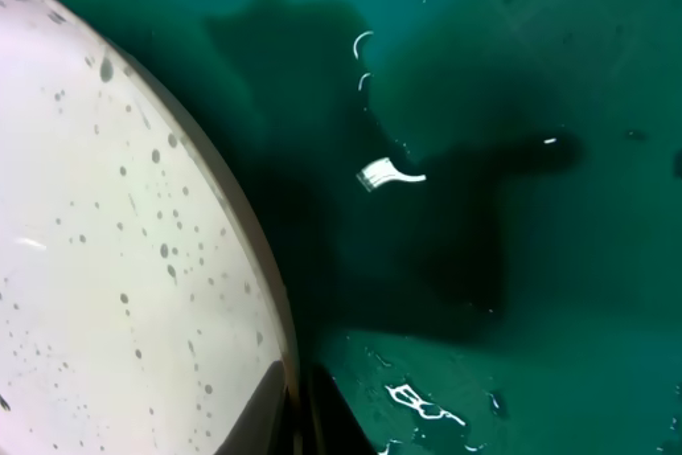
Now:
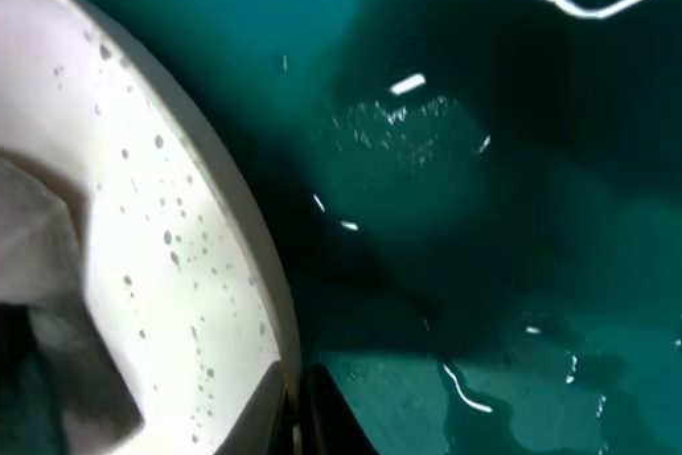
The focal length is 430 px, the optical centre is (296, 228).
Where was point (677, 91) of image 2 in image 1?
[479, 235]
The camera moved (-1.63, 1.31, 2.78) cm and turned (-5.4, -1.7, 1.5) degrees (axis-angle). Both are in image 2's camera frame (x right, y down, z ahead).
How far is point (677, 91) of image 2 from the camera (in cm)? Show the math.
Same point in image 1: (479, 235)
Lens distortion: small
Corrected for the turn = (479, 235) rotated by (5.4, 1.7, -1.5) degrees = (495, 189)
Disparity in x = 495 - 677 = -182 px
Pixels from centre = 495 - 296 = 199 px
Depth = (focal length * move right - pixels from centre * move ahead) / disparity = (430 * (-1.63) - 199 * 2.78) / (-182) = (-700.9 - 553.22) / (-182) = -1254.12 / (-182) = 6.9 cm
